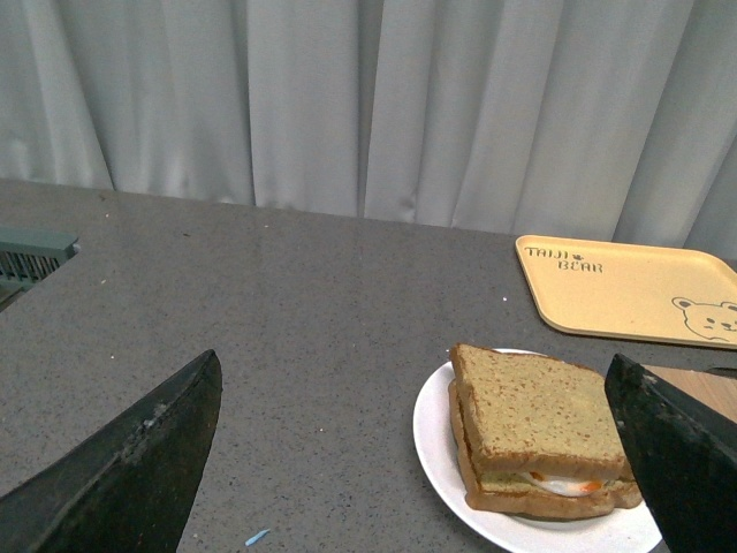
Distance from camera to the surface at (x=546, y=158) minus distance to the surface at (x=671, y=431): what is it? -> 58.4 centimetres behind.
I'd like to know which is nearer the camera: the surface at (x=62, y=452) or the surface at (x=700, y=136). -> The surface at (x=62, y=452).
Could you estimate how far the surface at (x=174, y=163) is from the camera? -> 76.2 centimetres from the camera.
Range to the surface at (x=624, y=175)? -> I'd estimate 65.6 centimetres.
Estimate the camera's range to the surface at (x=683, y=227). -> Roughly 68.5 centimetres from the viewpoint.
how far is the surface at (x=671, y=431) from the surface at (x=700, y=136) in real life -> Close to 70.9 centimetres.
how far away is the surface at (x=624, y=175) from the surface at (x=62, y=452) -> It comes to 73.7 centimetres.
